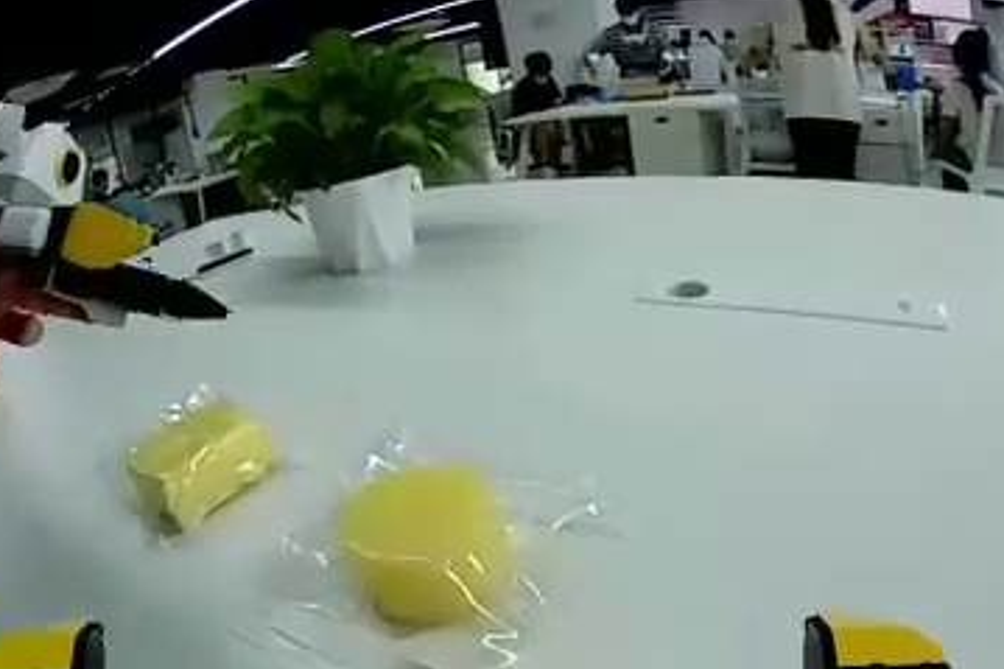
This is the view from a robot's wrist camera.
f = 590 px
Because of the potted plant, which side of the frame is the risky lane, left or right?

left

Is it false that the yellow silicone block located at 423,533 is closer to the camera than the potted plant?

no

